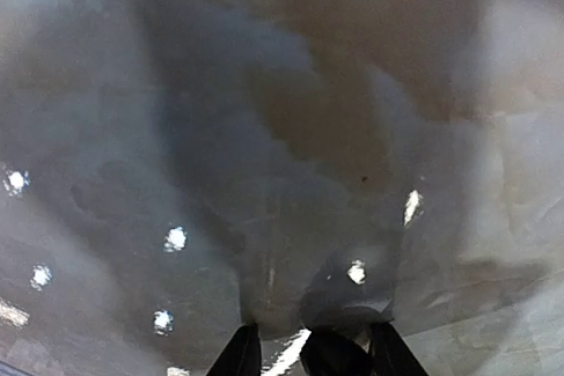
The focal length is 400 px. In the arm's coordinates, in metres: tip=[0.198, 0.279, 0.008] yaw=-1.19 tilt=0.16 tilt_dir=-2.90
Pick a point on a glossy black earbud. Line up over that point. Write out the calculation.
Glossy black earbud: at (334, 362)
Spot straight below the gripper: (314, 343)
Offset right in the picture ≈ 0.005 m
Offset up in the picture ≈ 0.002 m
Picture right, in the arm's axes = (cos(yaw), sin(yaw)) = (cos(-1.19), sin(-1.19)) = (0.372, -0.928)
Picture up, in the arm's axes = (-sin(yaw), cos(yaw)) = (0.928, 0.372)
Move = offset right × picture right + offset up × picture up = 0.005 × (0.372, -0.928) + 0.002 × (0.928, 0.372) = (0.004, -0.004) m
New position = tip + move = (0.198, 0.279) + (0.004, -0.004) = (0.202, 0.275) m
Distance to move = √(0.004² + (-0.004)²) = 0.006 m
Lined up before moving (within 0.02 m)? 0.006 < 0.02, so yes
